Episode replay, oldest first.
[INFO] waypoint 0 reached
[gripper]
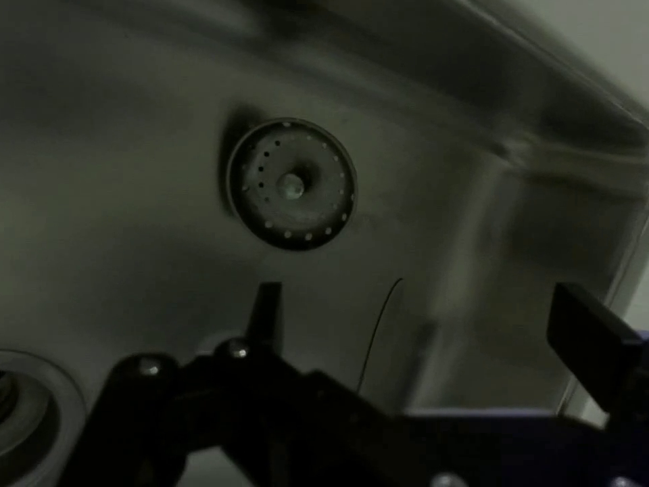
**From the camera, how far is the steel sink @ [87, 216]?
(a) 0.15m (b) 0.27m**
b

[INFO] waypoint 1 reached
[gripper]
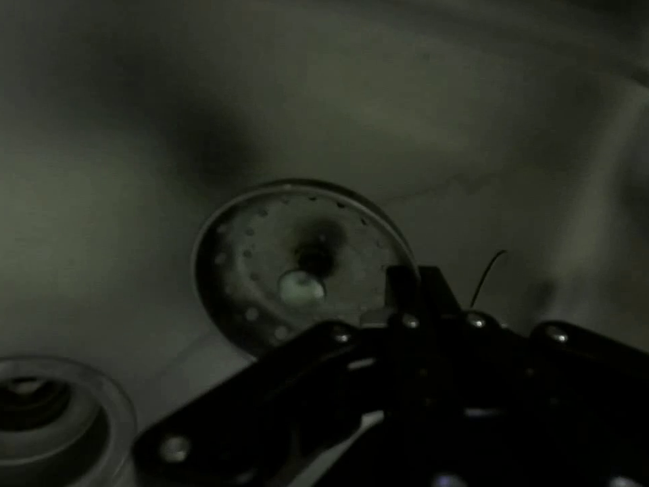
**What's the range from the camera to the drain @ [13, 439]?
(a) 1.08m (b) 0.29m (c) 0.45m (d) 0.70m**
b

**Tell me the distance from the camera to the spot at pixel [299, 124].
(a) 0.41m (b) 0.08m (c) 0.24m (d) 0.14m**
c

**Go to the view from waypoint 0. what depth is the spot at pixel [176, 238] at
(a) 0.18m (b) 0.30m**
b

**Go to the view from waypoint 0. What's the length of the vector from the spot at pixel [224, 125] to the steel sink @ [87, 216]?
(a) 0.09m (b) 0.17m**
a

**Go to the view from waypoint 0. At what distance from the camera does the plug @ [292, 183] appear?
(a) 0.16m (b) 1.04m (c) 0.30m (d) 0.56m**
c

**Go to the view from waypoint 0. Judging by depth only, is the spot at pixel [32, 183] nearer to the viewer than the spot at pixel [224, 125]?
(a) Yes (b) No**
a

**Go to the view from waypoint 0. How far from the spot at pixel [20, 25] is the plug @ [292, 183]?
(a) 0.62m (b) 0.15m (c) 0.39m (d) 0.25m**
b

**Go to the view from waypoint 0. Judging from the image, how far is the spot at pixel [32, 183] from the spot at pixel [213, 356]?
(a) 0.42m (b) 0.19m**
b

